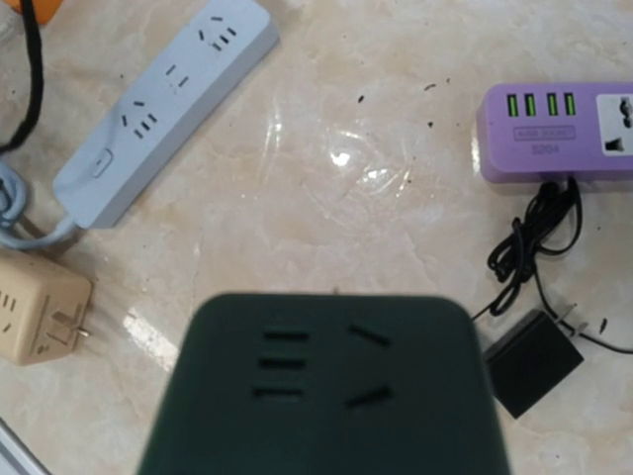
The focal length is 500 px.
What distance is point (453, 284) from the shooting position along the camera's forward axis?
27.8 cm

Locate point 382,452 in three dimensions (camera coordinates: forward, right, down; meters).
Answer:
(0.063, 0.009, 0.028)

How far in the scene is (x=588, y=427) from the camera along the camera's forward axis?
0.257 m

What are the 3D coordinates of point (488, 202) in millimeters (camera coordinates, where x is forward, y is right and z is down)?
(278, 100, -20)

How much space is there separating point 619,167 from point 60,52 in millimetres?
378

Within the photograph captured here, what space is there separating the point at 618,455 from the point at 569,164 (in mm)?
170

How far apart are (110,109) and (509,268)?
27.5cm

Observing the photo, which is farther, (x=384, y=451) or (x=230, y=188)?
(x=230, y=188)

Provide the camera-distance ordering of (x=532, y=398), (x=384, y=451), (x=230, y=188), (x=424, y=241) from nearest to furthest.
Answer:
1. (x=384, y=451)
2. (x=532, y=398)
3. (x=424, y=241)
4. (x=230, y=188)

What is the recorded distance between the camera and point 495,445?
64 millimetres

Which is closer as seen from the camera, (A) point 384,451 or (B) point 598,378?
(A) point 384,451

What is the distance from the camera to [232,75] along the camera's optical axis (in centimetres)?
29.7

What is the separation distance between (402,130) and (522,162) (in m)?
0.075

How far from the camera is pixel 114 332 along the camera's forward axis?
0.314 metres

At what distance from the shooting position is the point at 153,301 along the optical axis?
0.310m

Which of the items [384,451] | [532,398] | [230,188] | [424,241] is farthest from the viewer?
[230,188]

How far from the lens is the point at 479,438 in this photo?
65 millimetres

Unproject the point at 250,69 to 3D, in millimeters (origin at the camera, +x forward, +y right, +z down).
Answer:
(307, -38, -105)

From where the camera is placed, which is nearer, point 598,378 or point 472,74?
point 598,378

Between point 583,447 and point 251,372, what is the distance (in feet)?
0.860

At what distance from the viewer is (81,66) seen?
33.7 cm

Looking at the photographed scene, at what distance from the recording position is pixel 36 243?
12.22 inches

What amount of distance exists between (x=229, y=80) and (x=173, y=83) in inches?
1.35
